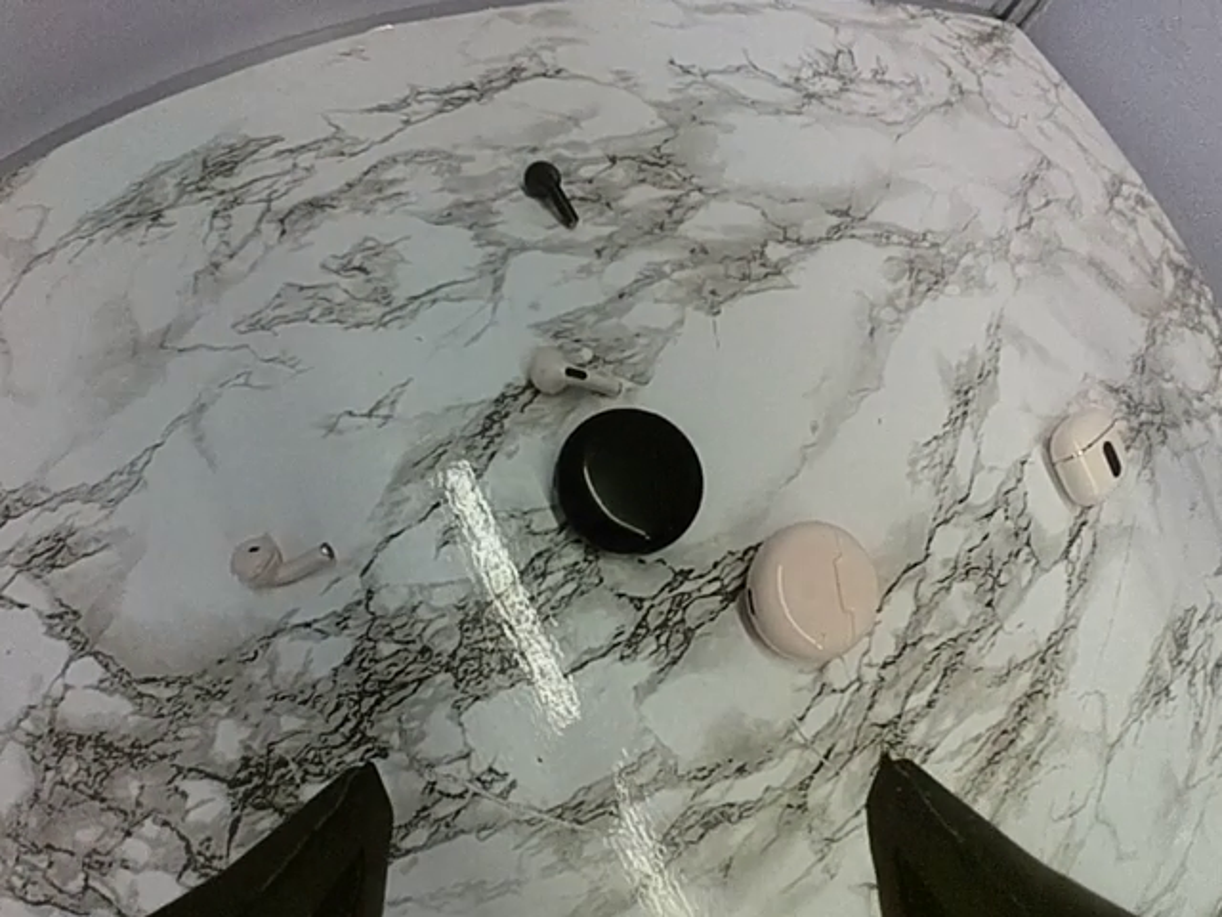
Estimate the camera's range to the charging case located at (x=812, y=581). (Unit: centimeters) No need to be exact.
About 21 centimeters.

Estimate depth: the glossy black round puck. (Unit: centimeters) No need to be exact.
About 20 centimeters.

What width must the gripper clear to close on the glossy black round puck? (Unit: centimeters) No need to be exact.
About 5 centimeters.

